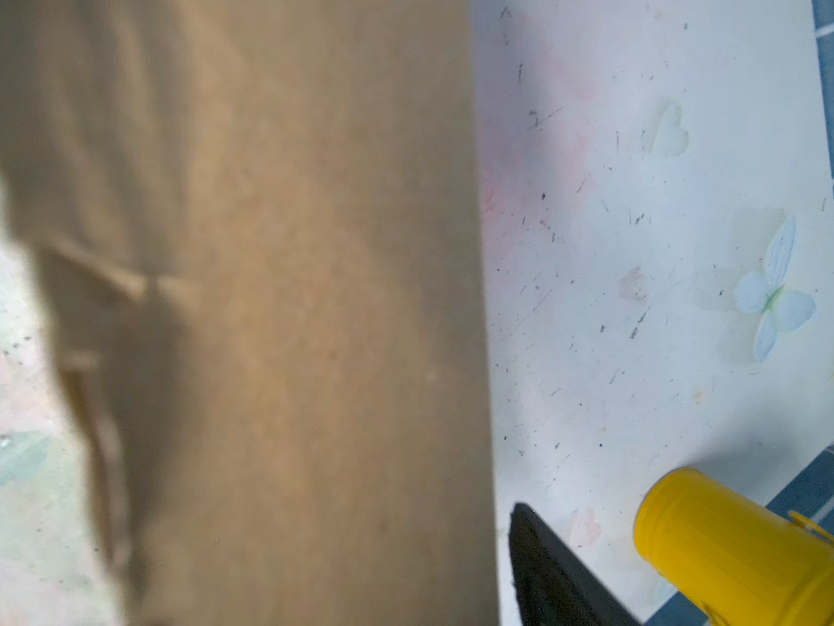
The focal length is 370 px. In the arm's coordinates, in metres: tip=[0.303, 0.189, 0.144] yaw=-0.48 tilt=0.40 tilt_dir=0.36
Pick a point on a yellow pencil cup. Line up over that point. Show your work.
Yellow pencil cup: pixel (763, 573)
Going straight down, the gripper lands at: (311, 367)
Offset right in the image ≈ 0.298 m
Offset up in the image ≈ -0.139 m
Image right, in the arm's axes = (cos(yaw), sin(yaw)) = (cos(-0.48), sin(-0.48)) = (0.887, -0.462)
Image up, in the arm's axes = (-sin(yaw), cos(yaw)) = (0.462, 0.887)
Move = offset right * image right + offset up * image up = 0.298 * (0.887, -0.462) + (-0.139) * (0.462, 0.887) = (0.200, -0.261) m
New position = tip + move = (0.303, 0.189) + (0.200, -0.261) = (0.503, -0.072) m
Length of the move = sqrt(0.200^2 + (-0.261)^2) = 0.329 m
Already lined up (within 0.02 m)? 0.329 >= 0.02, so no
